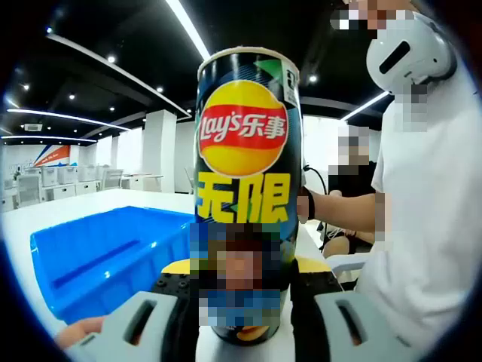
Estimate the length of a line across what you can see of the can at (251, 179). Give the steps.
Real span ≈ 5.2 cm
Opposite edges: (195, 179), (300, 179)
Apparent span = 300 - 195 = 105 px
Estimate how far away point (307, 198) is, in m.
0.320
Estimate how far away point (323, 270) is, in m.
0.075
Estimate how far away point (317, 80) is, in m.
2.539
